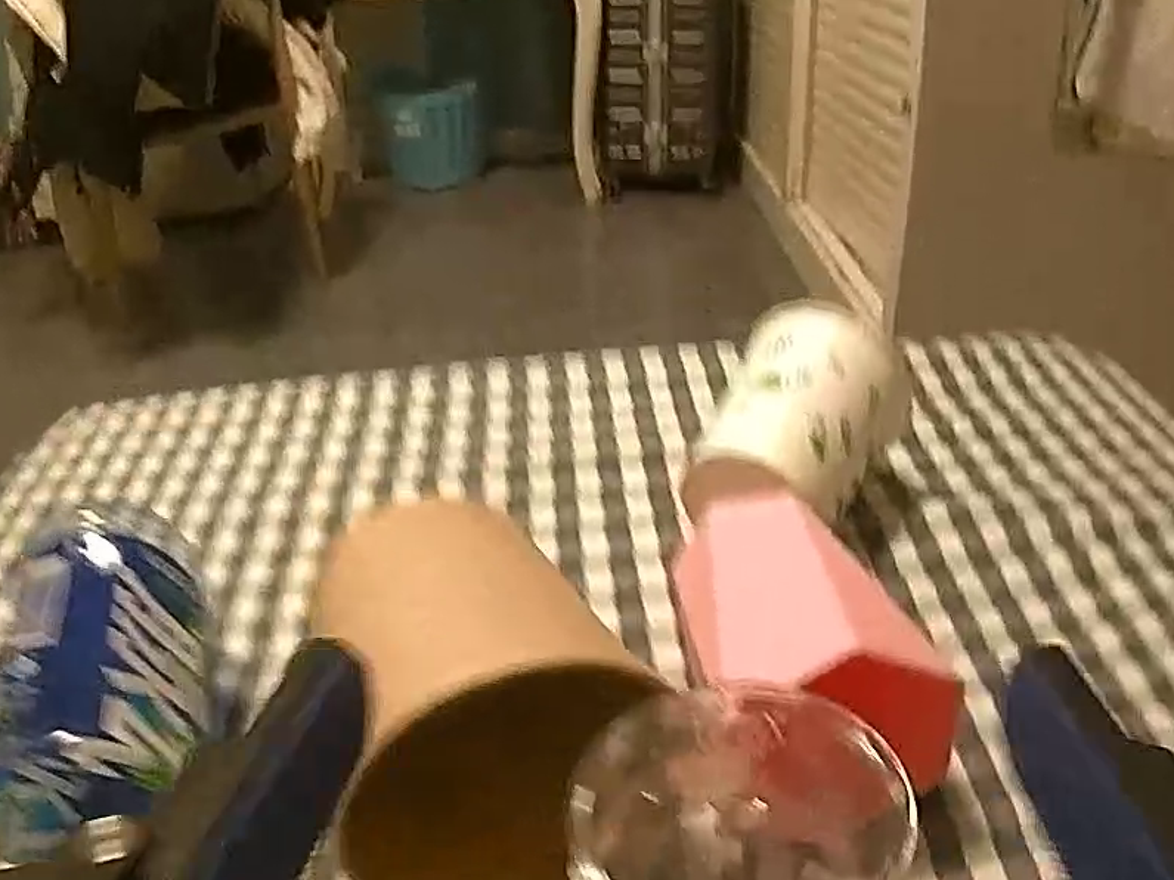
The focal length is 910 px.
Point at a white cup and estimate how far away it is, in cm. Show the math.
Pixel: (811, 406)
Opposite edges: (725, 392), (868, 462)
Size in the image = sqrt((868 - 725)**2 + (462 - 392)**2) = 159 px
True size ~ 5.6 cm
Depth = focal length * true size / size in the image = 910 * 5.6 / 159 = 32.1 cm
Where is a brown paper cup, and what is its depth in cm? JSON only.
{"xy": [492, 674], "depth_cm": 16.9}
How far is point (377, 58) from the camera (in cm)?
229.7
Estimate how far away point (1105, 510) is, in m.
0.335
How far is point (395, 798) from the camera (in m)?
0.210
